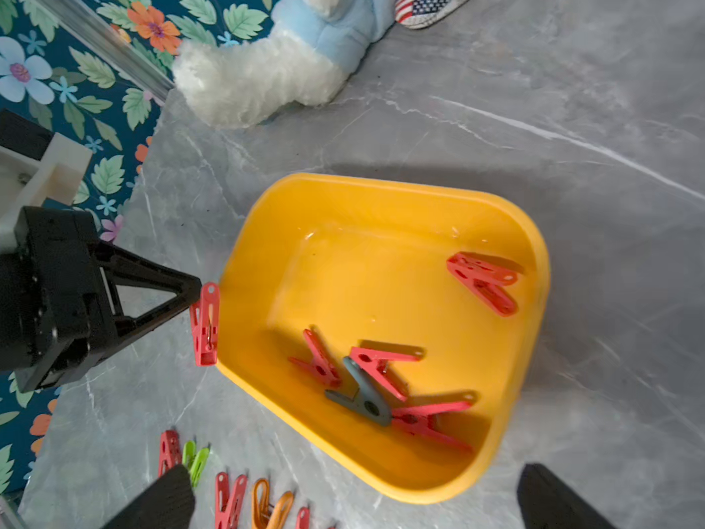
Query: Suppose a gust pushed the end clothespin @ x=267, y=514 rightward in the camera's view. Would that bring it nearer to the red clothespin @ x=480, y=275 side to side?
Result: yes
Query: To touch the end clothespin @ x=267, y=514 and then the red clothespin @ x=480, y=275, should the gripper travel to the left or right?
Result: right
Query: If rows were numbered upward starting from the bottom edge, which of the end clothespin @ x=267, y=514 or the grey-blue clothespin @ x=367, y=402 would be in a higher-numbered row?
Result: the grey-blue clothespin
